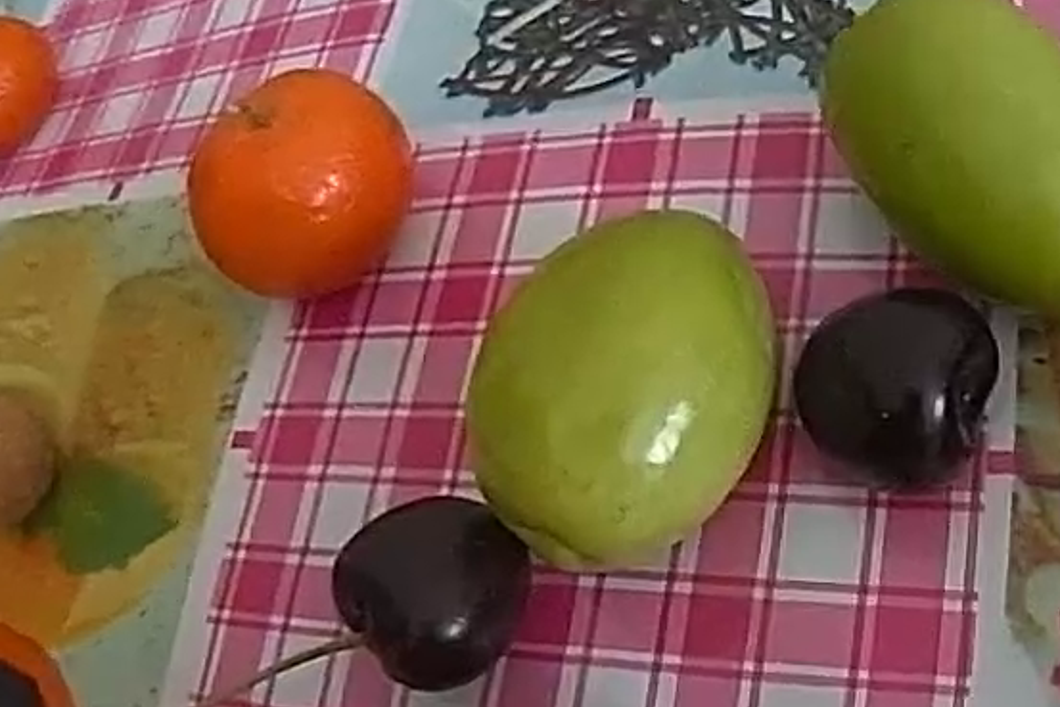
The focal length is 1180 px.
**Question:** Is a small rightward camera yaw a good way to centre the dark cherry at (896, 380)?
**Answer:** yes

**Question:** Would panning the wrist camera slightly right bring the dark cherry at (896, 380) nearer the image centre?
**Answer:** yes

